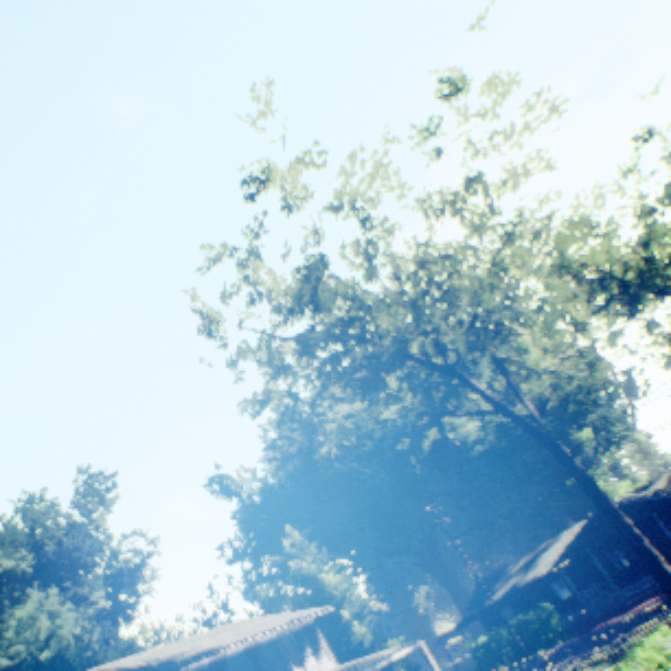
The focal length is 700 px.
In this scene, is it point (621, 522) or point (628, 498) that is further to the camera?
point (628, 498)

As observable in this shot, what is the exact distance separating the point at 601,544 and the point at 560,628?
1213cm

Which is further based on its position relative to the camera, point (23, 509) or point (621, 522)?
point (23, 509)

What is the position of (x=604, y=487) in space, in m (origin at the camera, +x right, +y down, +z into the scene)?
(27.91, 16.96, 77.97)

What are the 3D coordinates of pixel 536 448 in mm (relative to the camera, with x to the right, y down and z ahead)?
(21063, 12946, 78849)

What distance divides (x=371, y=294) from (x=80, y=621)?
2635 cm

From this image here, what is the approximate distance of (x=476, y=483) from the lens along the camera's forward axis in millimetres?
76636

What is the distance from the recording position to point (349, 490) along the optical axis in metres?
74.1

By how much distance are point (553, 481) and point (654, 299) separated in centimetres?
2387

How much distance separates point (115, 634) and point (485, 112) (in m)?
36.5

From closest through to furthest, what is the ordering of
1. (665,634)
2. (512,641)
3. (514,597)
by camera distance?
(665,634) < (512,641) < (514,597)

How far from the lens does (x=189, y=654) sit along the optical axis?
27.7 meters

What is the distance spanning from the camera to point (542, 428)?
29.6 metres

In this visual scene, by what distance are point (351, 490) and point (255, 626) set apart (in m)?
41.5

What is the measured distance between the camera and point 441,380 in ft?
261

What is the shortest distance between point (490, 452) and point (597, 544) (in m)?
17.3

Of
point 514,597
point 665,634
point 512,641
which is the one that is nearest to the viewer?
point 665,634

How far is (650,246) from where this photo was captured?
5744cm

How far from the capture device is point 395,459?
77701 mm

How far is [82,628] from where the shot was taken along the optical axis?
3963 centimetres

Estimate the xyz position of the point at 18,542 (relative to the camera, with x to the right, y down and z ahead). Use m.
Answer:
(-23.74, 15.52, 47.89)

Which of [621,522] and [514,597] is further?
[514,597]

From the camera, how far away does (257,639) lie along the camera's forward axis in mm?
31674
